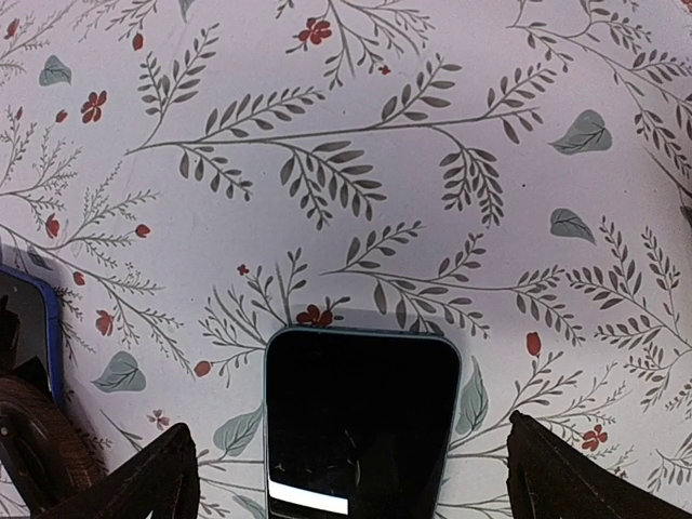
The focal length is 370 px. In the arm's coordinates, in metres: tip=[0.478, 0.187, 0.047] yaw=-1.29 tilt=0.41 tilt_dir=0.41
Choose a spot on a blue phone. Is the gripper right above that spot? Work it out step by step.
Blue phone: pixel (29, 307)
Going straight down, the gripper lands at: (356, 398)
Offset right in the image ≈ -0.153 m
Offset up in the image ≈ 0.030 m
Image right, in the arm's axes = (cos(yaw), sin(yaw)) = (cos(-1.29), sin(-1.29)) = (0.277, -0.961)
Image up, in the arm's axes = (-sin(yaw), cos(yaw)) = (0.961, 0.277)
Move = offset right × image right + offset up × image up = -0.153 × (0.277, -0.961) + 0.030 × (0.961, 0.277) = (-0.014, 0.155) m
Goal = tip + move = (0.478, 0.187) + (-0.014, 0.155) = (0.464, 0.342) m
Length of the move = √((-0.014)² + 0.155²) = 0.156 m
Lined up (within 0.02 m)? 0.156 ≥ 0.02, so no
